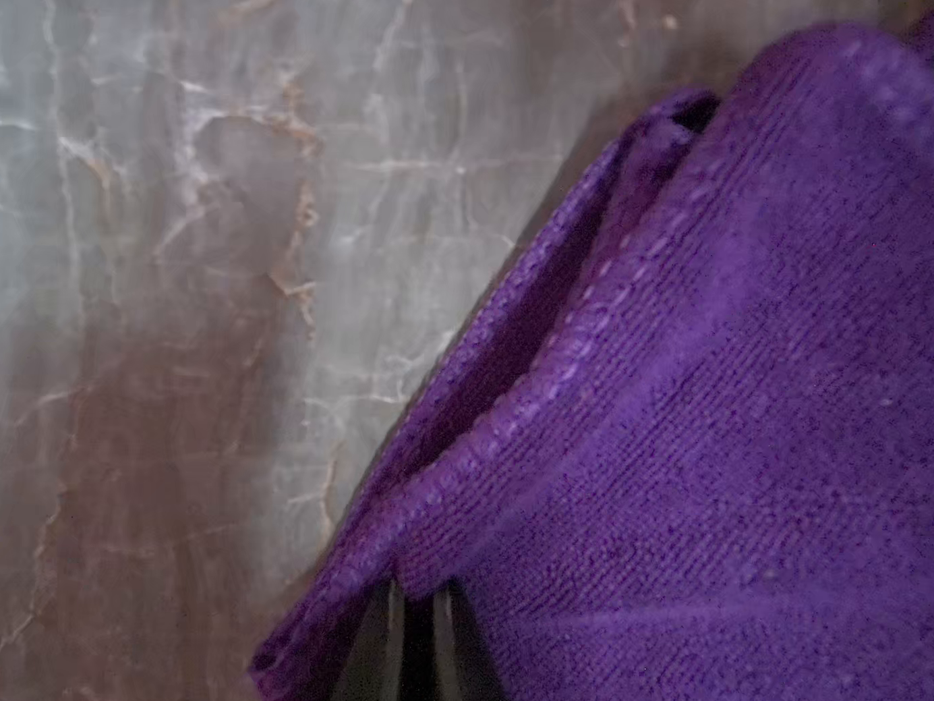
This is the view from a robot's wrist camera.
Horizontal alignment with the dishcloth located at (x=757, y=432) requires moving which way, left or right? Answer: Right.
